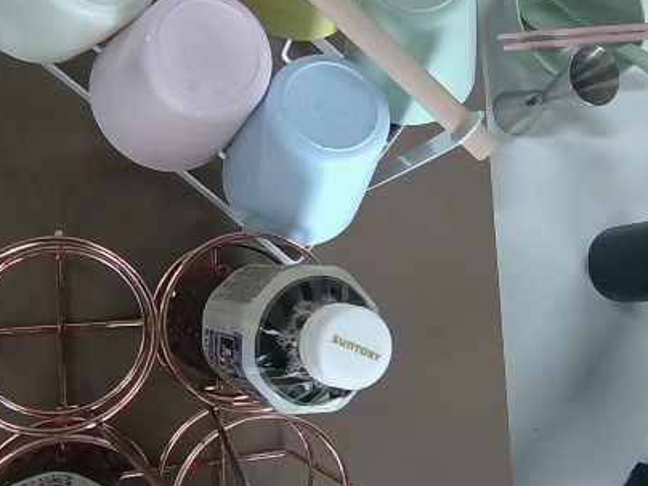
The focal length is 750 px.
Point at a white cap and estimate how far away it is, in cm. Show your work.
Pixel: (315, 339)
Edges: (298, 339), (390, 353)
Size in the image = sqrt((390 - 298)^2 + (353 - 339)^2) = 93 px
Actual size ≈ 3.4 cm
Depth = focal length * actual size / size in the image = 750 * 3.4 / 93 = 27.4 cm
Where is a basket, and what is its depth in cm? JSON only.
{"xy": [48, 329], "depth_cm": 42.8}
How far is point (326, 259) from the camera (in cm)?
49.3
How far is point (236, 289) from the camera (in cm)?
32.7
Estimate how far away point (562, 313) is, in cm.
67.2
